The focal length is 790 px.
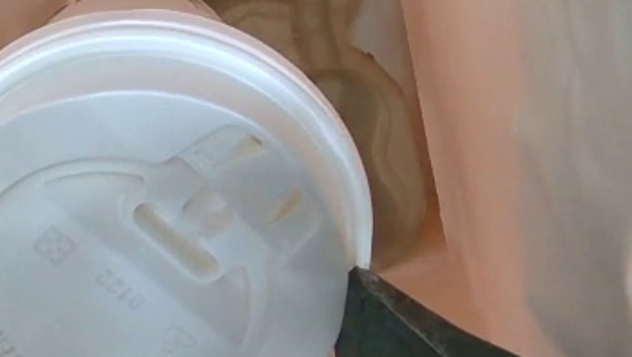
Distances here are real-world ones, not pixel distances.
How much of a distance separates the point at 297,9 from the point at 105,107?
19.9cm

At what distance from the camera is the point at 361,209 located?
0.465 feet

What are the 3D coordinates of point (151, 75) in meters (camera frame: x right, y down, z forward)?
(-0.027, -0.017, 0.127)

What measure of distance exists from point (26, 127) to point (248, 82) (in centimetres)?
3.8

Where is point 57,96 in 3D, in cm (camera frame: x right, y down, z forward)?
(-4.2, -1.3, 12.3)

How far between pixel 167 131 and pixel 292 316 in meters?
0.04

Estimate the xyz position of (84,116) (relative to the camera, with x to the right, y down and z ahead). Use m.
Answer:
(-0.038, -0.010, 0.124)

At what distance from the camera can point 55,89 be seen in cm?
12.3

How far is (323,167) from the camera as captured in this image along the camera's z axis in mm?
136

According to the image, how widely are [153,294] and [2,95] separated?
0.04 meters

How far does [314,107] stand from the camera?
5.39 inches

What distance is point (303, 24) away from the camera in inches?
12.38

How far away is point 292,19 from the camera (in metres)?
0.31

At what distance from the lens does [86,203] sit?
131 mm

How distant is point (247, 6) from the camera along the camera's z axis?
12.22 inches

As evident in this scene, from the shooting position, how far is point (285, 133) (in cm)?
13.2

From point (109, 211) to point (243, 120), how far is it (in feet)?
0.09
